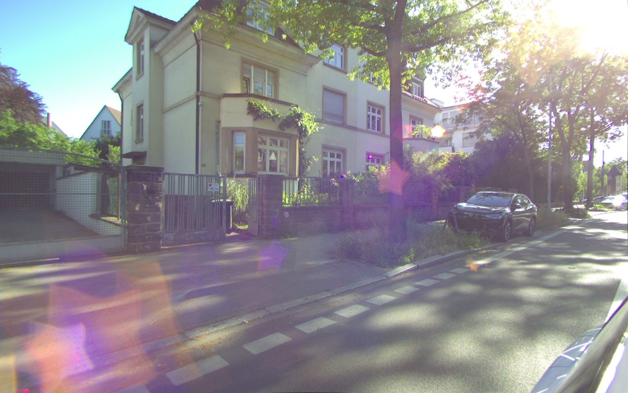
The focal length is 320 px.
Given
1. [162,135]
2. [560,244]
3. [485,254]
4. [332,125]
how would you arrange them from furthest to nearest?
[332,125]
[162,135]
[560,244]
[485,254]

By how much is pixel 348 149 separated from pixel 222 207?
10.7m

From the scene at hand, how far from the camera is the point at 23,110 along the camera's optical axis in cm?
3777

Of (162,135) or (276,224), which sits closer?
(276,224)

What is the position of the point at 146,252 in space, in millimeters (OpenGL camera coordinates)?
(-3505, -1227, -6973)

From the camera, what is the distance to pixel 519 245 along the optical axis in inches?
382

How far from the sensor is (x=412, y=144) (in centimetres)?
2304

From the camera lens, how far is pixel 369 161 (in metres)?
21.1

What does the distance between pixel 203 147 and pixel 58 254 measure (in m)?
7.62

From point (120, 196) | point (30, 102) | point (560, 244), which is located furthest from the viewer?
point (30, 102)

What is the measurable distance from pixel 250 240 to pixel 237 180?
515 centimetres

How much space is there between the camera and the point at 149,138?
15815 mm

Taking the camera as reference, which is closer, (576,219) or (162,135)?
(162,135)

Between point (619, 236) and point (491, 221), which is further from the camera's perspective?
point (619, 236)

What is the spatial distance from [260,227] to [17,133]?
88.7 ft

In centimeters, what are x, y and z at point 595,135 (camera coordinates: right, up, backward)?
(2850, 553, -3241)

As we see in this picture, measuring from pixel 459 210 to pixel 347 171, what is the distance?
305 inches

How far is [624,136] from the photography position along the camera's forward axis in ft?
103

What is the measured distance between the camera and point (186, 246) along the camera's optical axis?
7.72 m

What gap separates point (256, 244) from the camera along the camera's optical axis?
813 centimetres

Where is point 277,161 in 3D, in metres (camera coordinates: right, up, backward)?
(-1.81, 1.67, -18.07)

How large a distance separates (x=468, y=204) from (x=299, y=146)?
8.05 meters

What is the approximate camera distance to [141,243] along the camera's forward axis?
6.97 meters
